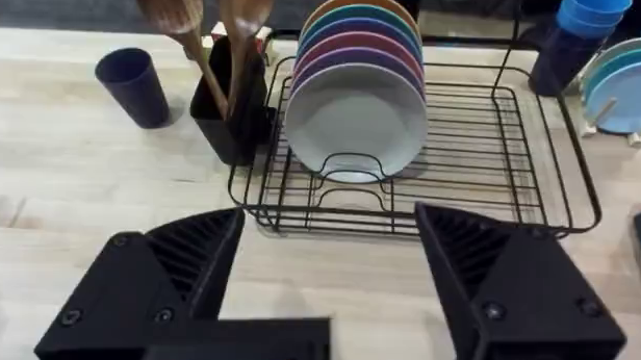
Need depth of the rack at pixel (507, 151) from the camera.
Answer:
roughly 54.9cm
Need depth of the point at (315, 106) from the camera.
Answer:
roughly 46.8cm
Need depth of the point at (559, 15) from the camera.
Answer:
roughly 52.0cm
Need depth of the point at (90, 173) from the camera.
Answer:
roughly 55.0cm
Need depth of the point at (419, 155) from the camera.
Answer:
roughly 54.9cm
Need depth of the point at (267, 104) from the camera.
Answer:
roughly 55.8cm
